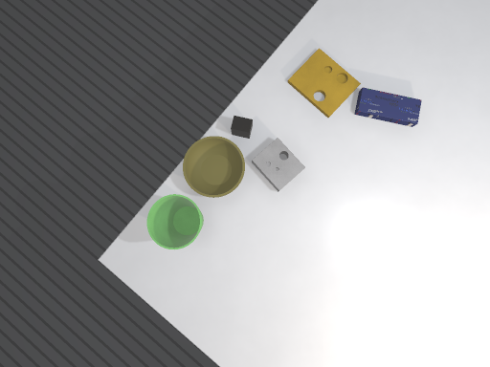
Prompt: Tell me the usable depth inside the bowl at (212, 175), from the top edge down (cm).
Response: 4.0 cm

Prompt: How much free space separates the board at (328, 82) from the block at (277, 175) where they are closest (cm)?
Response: 11.0 cm

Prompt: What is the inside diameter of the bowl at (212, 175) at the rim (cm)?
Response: 11.1 cm

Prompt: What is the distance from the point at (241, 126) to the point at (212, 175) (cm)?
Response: 11.5 cm

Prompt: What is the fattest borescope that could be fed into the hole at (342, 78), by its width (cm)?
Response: 2.5 cm

